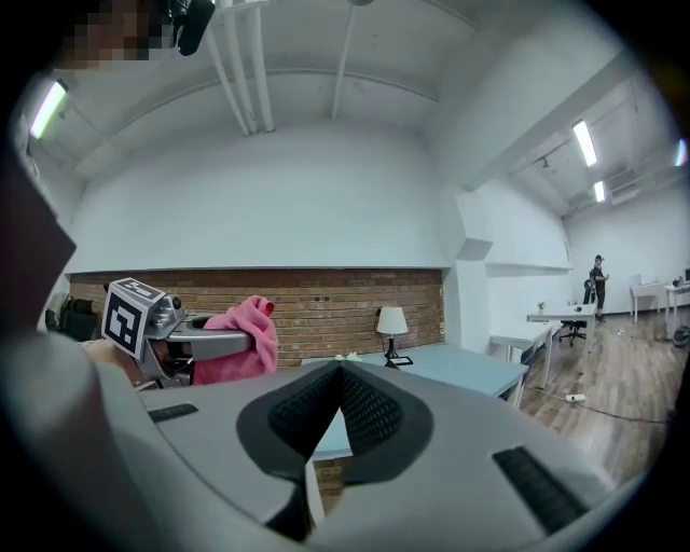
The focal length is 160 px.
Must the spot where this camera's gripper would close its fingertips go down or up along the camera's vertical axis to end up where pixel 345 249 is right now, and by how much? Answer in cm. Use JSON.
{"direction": "up", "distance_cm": 22.7}

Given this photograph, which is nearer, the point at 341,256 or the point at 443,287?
the point at 341,256

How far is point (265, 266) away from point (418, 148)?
1953 mm

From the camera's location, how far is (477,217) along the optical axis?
1148mm

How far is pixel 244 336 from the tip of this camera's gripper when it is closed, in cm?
13.0

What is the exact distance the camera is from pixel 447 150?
1191 mm

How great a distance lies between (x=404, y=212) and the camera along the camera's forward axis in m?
1.26

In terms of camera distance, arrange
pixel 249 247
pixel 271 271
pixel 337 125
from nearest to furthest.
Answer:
pixel 249 247 → pixel 271 271 → pixel 337 125

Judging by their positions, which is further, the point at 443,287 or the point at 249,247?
the point at 443,287

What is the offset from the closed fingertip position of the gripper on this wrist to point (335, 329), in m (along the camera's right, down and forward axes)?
(-0.056, 0.351, 1.053)

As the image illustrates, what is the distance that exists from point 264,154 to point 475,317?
90.35 inches

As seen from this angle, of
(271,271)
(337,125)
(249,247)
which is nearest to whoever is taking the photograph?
(249,247)

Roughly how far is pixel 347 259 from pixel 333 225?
10.33 inches

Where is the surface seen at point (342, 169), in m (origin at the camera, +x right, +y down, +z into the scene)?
(-0.017, -0.870, 1.212)

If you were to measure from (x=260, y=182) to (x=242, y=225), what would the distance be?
378mm

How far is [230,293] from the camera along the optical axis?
105.9 centimetres

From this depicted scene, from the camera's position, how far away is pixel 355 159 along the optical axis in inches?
49.32

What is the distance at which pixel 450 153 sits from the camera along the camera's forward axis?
1177 millimetres

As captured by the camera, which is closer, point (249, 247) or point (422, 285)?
point (249, 247)

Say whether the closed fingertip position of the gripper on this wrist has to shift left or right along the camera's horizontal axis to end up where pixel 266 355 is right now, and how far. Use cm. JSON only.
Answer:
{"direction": "left", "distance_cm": 8.8}

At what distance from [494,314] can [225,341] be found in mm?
2215

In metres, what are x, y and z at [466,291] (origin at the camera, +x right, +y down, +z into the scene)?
(1.039, 0.146, 1.193)

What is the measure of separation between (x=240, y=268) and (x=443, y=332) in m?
1.79

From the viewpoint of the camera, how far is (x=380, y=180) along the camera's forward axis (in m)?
1.26

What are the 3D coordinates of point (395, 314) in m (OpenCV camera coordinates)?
(0.344, 0.270, 1.057)

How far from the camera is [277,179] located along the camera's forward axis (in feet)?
3.62

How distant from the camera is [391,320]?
1.04 metres
